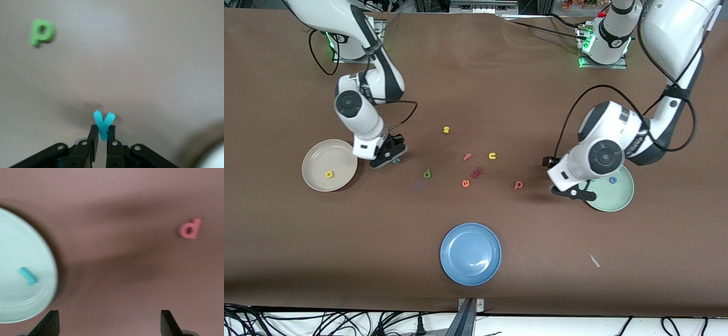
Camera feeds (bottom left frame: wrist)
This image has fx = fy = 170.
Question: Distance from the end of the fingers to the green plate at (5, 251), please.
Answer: 20.3cm

